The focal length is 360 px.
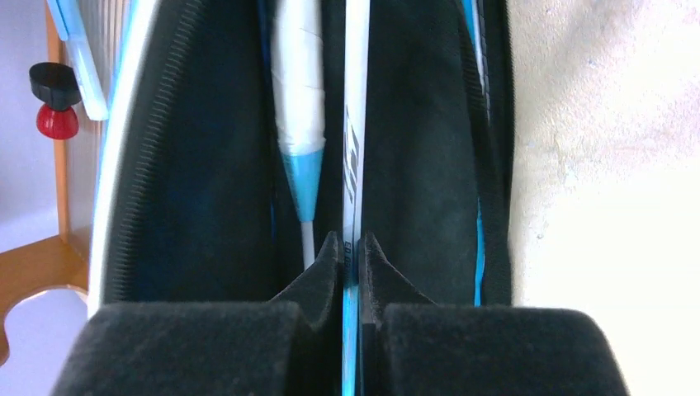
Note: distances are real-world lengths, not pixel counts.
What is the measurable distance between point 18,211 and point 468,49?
2.020 ft

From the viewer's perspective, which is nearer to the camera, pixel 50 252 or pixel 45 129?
pixel 45 129

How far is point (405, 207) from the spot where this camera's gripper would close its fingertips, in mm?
86

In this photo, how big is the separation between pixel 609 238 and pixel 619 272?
20 mm

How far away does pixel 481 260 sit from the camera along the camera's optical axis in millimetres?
220

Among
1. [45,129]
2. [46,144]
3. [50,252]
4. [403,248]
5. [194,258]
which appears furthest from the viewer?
[50,252]

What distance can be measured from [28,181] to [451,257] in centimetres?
55.9

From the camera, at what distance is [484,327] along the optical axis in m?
0.03

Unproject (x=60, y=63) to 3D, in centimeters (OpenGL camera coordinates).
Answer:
(-31.2, 14.9, -37.3)

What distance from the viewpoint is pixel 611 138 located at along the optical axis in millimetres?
172

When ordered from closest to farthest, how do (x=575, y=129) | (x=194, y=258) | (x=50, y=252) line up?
(x=194, y=258)
(x=575, y=129)
(x=50, y=252)

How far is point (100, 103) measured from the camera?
1.148 ft

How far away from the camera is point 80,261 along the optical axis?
51.9 centimetres

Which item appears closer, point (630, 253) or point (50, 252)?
point (630, 253)

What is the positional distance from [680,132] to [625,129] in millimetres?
20

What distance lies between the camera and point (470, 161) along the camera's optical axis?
0.668ft

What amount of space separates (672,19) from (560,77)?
0.144 feet

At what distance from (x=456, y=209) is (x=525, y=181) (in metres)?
0.04

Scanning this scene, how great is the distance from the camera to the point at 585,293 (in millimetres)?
201

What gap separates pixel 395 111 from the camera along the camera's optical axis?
210mm

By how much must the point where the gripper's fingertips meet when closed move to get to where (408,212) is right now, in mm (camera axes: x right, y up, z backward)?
(34, 10, -79)

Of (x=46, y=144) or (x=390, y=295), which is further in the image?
(x=46, y=144)

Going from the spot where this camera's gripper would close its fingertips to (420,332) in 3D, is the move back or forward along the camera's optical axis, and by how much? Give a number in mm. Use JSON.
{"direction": "back", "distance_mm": 117}

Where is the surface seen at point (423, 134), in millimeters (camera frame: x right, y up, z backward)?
(39, 41, -211)

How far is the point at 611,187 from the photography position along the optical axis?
179 millimetres

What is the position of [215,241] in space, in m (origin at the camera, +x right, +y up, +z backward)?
(-0.064, -0.017, -0.164)

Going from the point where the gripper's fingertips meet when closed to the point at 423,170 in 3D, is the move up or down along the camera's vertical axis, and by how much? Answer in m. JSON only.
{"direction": "up", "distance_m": 0.036}
